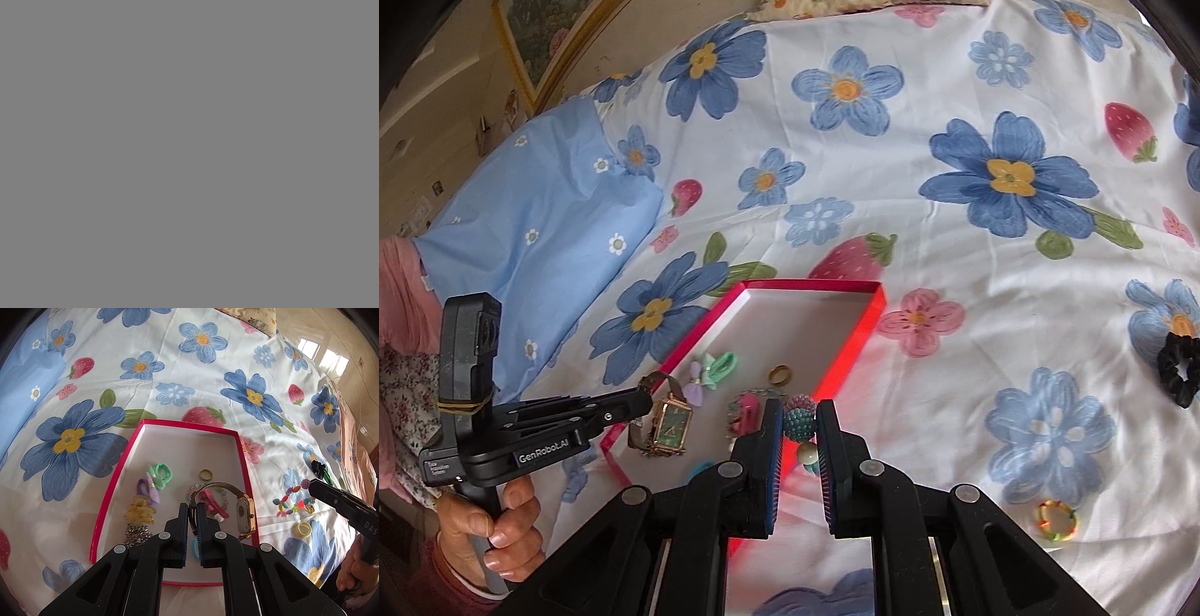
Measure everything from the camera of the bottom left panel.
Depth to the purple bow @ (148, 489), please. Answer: 8.1 inches from the camera.
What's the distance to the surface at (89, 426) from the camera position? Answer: Its depth is about 10.2 inches.
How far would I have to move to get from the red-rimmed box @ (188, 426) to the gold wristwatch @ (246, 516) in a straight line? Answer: Just about 9.5 inches.
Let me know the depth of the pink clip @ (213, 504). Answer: Roughly 8.2 inches from the viewpoint.
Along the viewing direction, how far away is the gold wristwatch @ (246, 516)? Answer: It's about 4.4 inches away.
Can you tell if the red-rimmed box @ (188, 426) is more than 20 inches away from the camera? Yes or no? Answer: No
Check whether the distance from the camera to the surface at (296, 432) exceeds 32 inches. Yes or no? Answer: No
